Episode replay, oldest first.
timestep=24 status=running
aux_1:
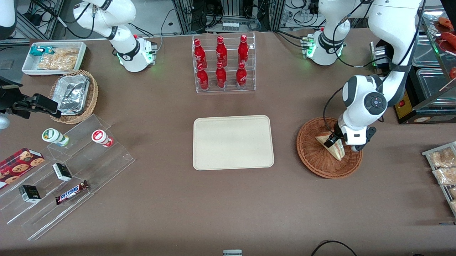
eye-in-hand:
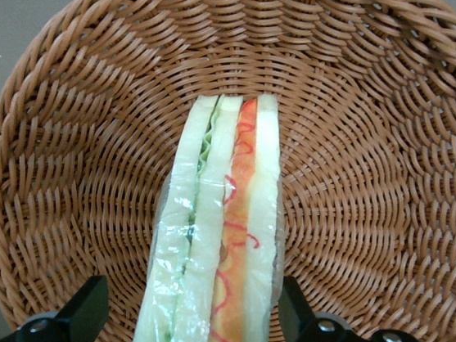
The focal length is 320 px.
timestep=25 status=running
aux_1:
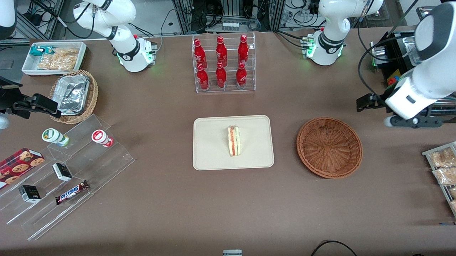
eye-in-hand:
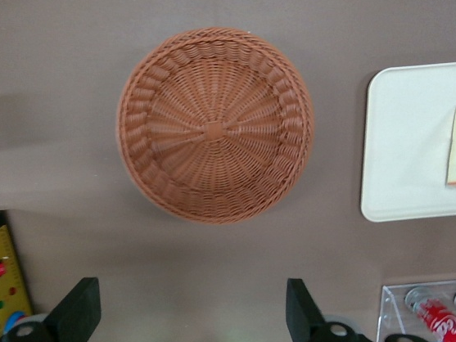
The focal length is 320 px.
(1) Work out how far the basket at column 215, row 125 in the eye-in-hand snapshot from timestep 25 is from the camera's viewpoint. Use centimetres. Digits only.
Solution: 51.5
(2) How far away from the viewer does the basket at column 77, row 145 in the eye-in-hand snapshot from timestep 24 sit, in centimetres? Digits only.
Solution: 19.8
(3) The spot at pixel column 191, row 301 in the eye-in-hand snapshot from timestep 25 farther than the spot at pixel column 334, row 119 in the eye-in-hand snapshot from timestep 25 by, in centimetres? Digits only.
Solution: 8.7
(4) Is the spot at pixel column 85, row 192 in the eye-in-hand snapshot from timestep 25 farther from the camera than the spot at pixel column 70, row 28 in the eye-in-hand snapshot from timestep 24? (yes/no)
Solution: Yes.
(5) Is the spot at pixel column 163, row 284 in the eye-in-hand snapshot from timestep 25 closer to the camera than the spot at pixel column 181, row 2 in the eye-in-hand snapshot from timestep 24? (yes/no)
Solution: No.
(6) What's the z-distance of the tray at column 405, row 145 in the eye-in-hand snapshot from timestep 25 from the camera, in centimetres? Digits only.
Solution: 55.3
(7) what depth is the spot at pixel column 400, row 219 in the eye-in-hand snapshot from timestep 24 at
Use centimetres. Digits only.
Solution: 21.0
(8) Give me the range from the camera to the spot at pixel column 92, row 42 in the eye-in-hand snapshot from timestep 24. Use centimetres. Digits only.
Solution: 16.5
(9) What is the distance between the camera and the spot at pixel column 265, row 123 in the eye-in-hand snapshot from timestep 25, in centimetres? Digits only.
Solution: 51.8
